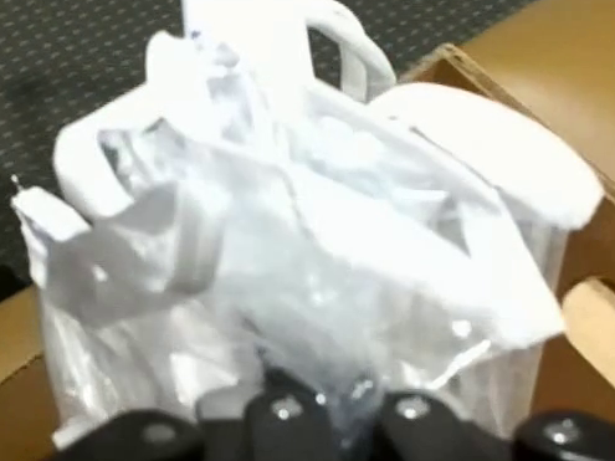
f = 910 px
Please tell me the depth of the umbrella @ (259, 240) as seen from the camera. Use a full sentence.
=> The distance between the camera and the umbrella @ (259, 240) comes out to 15.1cm.
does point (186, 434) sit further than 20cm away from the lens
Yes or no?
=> no
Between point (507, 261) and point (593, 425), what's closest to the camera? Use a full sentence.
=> Between point (507, 261) and point (593, 425), the one that comes first in depth is point (593, 425).
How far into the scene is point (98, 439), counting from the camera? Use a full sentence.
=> The distance between the lens and point (98, 439) is 11.6cm.
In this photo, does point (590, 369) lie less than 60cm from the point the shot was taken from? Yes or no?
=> yes
